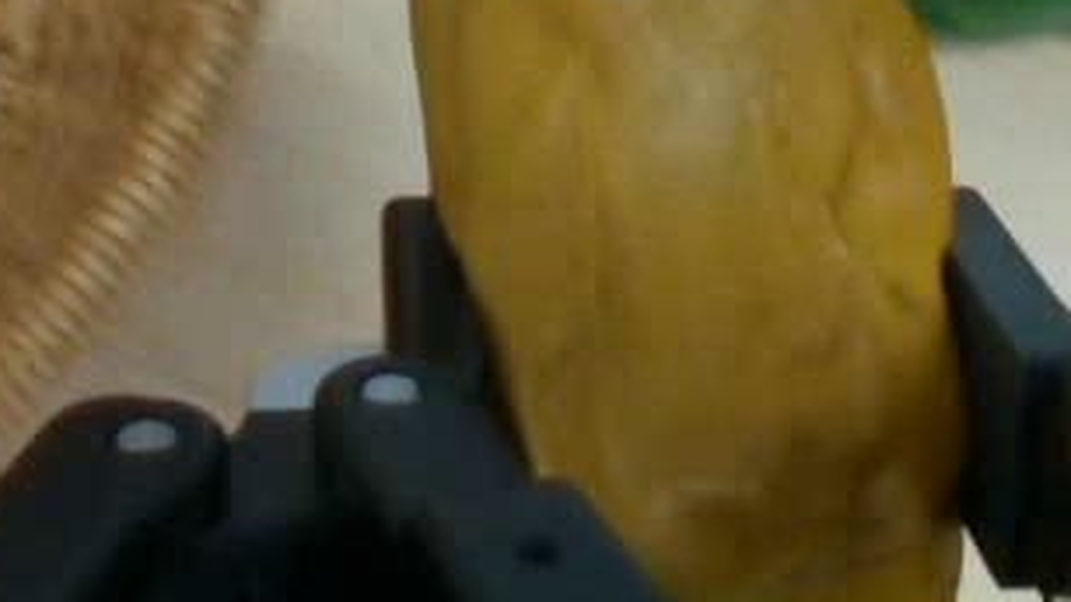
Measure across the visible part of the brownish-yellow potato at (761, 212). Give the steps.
True size ≈ 4.2 cm
Opposite edges: (458, 249), (955, 189)
Size in pixels = √((955 - 458)² + (249 - 189)²) = 501 px
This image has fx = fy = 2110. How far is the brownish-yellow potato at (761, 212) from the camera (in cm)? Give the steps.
Distance = focal length · true size / size in pixels = 2110 · 4.2 / 501 = 17.7 cm
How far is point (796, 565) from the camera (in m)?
0.165
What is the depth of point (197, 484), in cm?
13.9
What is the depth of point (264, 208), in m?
0.355
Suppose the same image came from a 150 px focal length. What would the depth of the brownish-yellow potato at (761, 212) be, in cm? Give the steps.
Distance = focal length · true size / size in pixels = 150 · 4.2 / 501 = 1.3 cm
